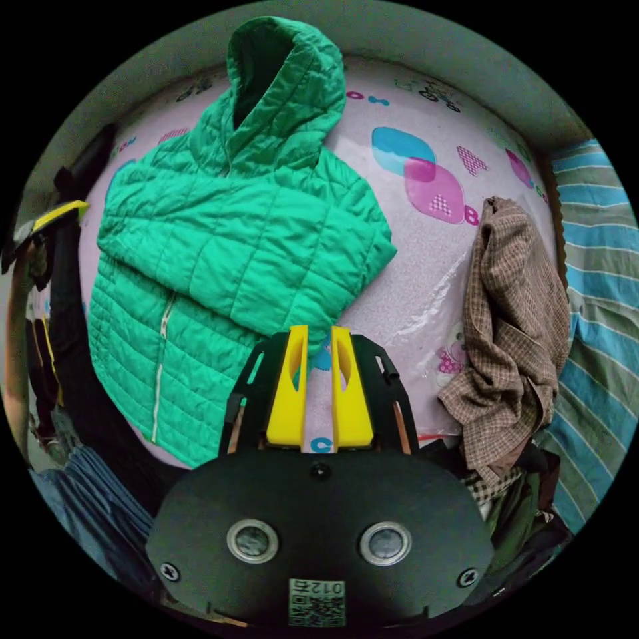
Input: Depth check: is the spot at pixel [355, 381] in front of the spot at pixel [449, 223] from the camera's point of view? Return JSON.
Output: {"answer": true}
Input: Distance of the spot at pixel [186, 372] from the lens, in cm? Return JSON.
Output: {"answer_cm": 21}
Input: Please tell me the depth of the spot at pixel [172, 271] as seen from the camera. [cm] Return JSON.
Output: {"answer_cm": 16}
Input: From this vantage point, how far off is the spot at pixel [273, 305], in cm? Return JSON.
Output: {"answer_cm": 17}
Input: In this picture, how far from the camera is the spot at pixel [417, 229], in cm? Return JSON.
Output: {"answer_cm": 22}
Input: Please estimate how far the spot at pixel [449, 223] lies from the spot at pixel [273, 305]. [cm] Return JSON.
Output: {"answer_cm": 27}
